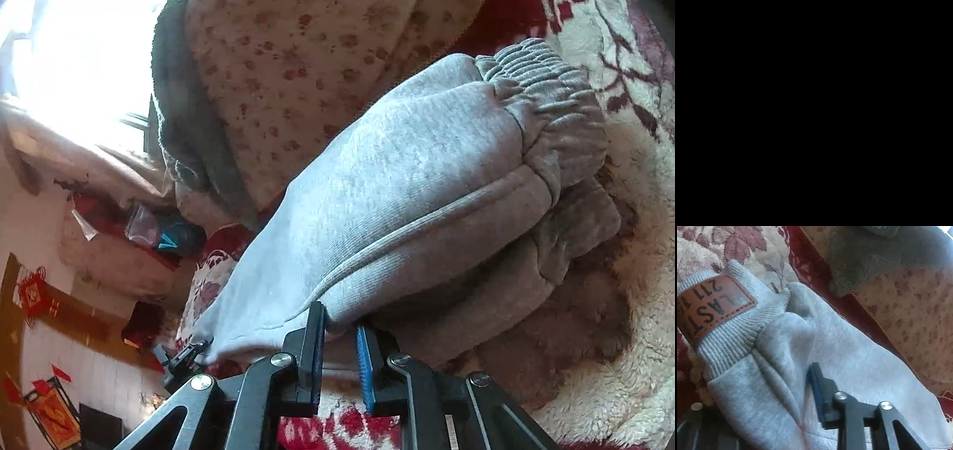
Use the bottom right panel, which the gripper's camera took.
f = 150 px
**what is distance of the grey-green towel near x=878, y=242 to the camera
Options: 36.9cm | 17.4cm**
36.9cm

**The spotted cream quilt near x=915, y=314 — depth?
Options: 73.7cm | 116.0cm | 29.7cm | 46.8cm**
46.8cm

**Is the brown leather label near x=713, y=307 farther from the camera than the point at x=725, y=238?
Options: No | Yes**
No

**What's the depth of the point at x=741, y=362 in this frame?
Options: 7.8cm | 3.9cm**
7.8cm

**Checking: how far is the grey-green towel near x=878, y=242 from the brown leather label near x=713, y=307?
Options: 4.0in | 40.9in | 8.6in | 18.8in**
18.8in

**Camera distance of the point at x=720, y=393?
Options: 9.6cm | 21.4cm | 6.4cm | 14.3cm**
6.4cm

